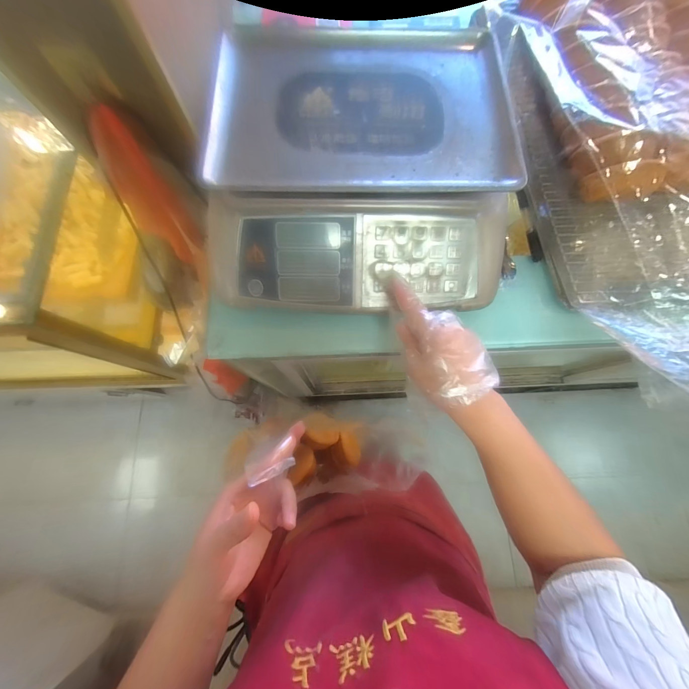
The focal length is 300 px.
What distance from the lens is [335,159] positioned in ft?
1.052

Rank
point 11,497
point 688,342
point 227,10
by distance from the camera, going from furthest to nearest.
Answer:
1. point 11,497
2. point 227,10
3. point 688,342

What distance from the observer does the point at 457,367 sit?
11.16 inches

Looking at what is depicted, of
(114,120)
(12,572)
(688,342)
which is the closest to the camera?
(688,342)

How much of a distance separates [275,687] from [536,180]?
0.551 m

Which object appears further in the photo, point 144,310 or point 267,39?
point 144,310

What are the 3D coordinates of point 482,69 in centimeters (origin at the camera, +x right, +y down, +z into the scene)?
(16.1, -32.1, 34.6)

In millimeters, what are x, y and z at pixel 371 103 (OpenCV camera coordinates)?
(31, -276, 340)

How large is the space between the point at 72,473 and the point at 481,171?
1635 millimetres

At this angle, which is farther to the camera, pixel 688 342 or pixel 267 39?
pixel 267 39

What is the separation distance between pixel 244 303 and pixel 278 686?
0.329m

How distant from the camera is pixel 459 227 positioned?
1.083 ft

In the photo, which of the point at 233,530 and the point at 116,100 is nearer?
the point at 233,530

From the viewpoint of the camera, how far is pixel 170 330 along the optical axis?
0.674 meters

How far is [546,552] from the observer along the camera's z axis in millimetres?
276

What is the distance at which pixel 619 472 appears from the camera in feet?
3.839

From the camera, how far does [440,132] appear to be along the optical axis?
33.1 centimetres

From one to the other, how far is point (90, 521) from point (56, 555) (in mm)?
124

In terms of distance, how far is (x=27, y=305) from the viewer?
0.378m

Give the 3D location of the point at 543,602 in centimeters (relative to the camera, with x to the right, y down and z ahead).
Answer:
(17.3, 22.4, 25.8)

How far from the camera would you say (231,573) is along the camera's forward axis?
0.813 feet

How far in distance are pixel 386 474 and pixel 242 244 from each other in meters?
0.427

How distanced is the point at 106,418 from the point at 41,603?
0.583 meters
